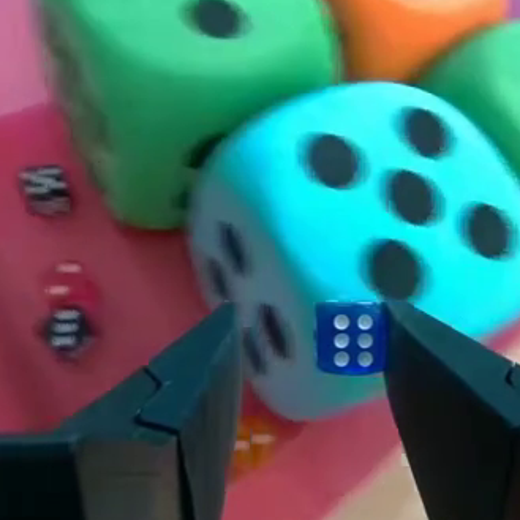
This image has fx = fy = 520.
Q: Swinging the camera left or right: which one points it more away from the orange-red die at (x=425, y=0)? Answer in JSON.
A: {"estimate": "left"}
Q: If a banner gradually covered the image from the top down, which of the tiny blue die at (x=350, y=337) or the orange-red die at (x=425, y=0) would be hidden first? Answer in JSON.
A: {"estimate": "the orange-red die"}
Q: To drag the teal die at (x=378, y=236) away from the centre of the photo, which way should it be pulled, right or left? Answer in JSON.
A: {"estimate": "right"}
Q: Which side should I shove the teal die at (x=378, y=236) from, left or right, so it slides out of the frame across the closer side edge? Answer in JSON.
A: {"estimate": "left"}
